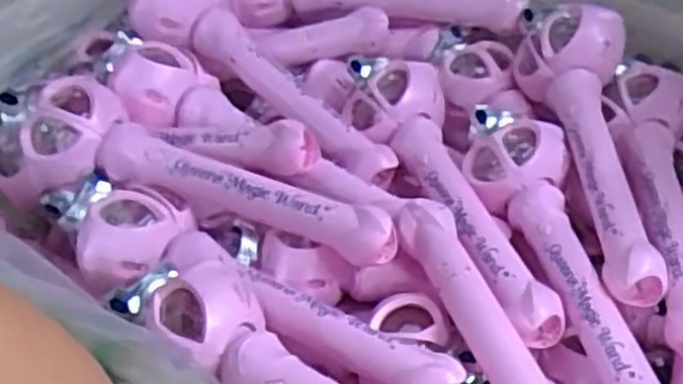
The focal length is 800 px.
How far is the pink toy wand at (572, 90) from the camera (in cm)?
72.2
